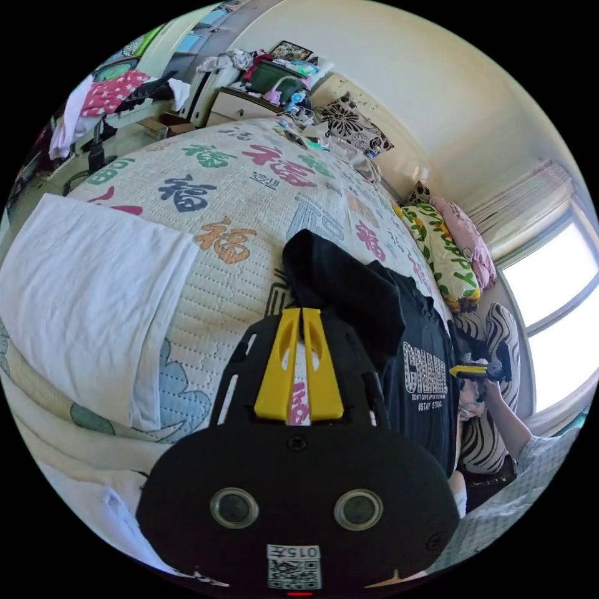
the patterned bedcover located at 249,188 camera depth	286 mm
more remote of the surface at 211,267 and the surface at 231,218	the surface at 231,218
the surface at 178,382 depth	130 mm
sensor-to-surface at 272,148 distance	445 mm
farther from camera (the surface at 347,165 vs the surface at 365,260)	the surface at 347,165
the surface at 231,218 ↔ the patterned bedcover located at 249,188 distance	111 mm
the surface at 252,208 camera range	262 mm
